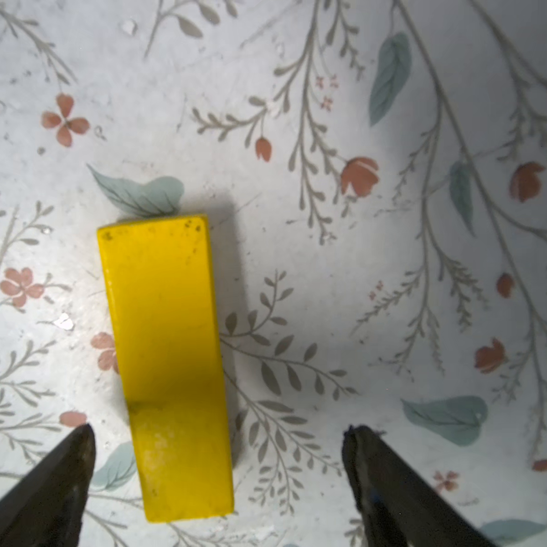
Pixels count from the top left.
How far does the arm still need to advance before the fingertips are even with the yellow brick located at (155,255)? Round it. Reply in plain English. About 0.01 m.
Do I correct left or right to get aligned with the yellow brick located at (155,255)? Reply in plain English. Left, judging by the image.
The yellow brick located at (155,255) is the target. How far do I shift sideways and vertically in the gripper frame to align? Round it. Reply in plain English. It's 0.02 m to the left and 0.05 m up in the gripper's frame.
